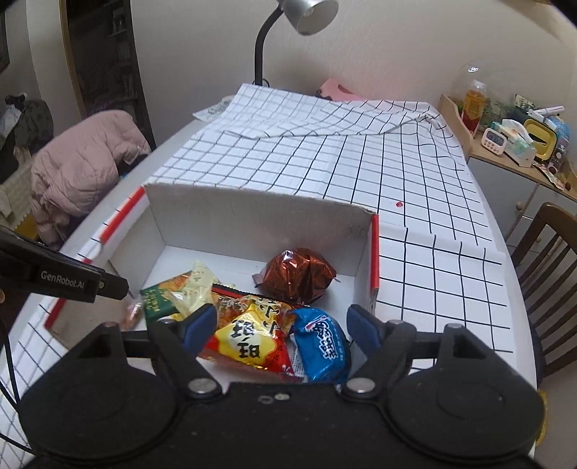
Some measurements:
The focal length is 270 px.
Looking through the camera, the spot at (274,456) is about 3.7cm away.
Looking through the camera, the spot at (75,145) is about 75.6cm away.
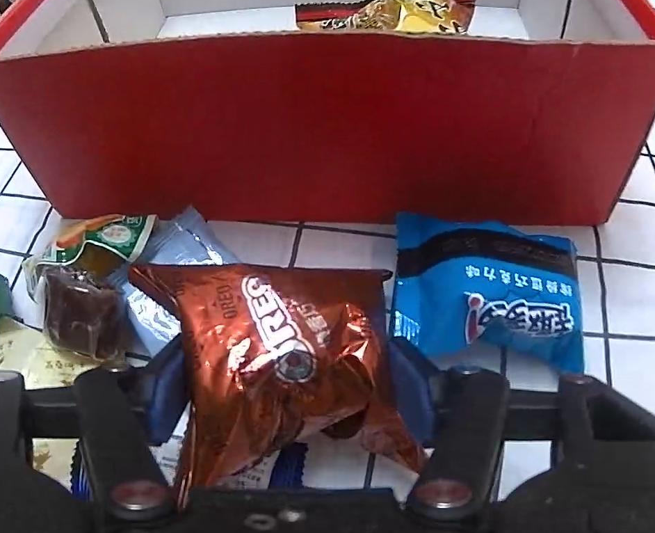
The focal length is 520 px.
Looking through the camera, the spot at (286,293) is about 13.1cm away.
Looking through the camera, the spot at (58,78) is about 16.8cm away.
